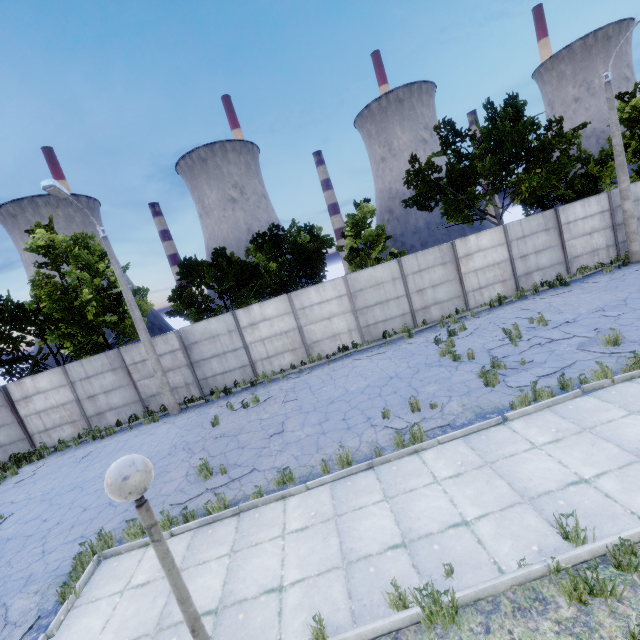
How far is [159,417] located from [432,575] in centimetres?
1448

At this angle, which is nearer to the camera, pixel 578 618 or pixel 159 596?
pixel 578 618

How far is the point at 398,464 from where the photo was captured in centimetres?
677

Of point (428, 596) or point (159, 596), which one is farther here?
point (159, 596)

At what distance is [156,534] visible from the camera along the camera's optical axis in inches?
96.0

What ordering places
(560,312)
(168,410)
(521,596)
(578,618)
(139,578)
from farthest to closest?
(168,410)
(560,312)
(139,578)
(521,596)
(578,618)

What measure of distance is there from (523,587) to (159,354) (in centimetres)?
1586

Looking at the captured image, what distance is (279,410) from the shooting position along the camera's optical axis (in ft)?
38.2

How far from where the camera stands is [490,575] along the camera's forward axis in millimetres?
4121

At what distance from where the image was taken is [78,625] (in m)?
5.33

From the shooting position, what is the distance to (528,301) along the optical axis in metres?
15.2

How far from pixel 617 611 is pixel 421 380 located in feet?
23.3

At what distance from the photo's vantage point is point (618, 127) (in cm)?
1488

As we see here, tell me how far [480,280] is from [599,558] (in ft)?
48.1

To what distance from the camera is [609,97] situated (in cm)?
1476

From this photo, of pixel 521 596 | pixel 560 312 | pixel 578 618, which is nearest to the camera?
pixel 578 618

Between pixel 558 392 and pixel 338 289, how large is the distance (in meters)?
10.4

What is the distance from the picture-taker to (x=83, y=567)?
6477 millimetres

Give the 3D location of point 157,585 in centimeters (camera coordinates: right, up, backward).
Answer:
(-286, -467, -563)

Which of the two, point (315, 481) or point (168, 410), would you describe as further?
point (168, 410)

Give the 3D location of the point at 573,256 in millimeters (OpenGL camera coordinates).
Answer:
(13455, 3370, -16984)

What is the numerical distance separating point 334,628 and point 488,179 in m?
21.0

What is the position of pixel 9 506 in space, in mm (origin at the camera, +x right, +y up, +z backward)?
(-10484, -6297, -10805)
